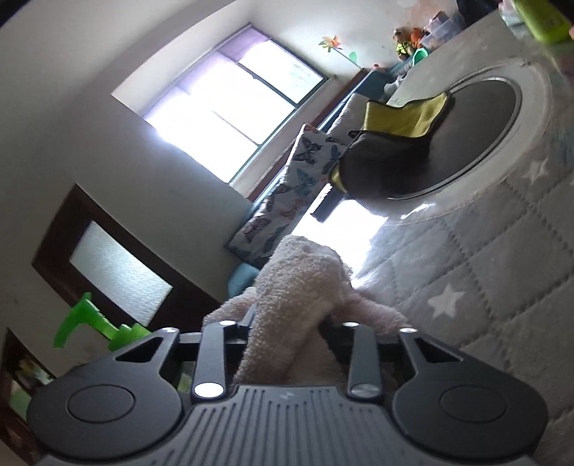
pixel of the quilted star-patterned cover - (x=502, y=287)
pixel (x=151, y=298)/the round dark turntable closer to camera - the round dark turntable
towel position in the image - (x=297, y=287)
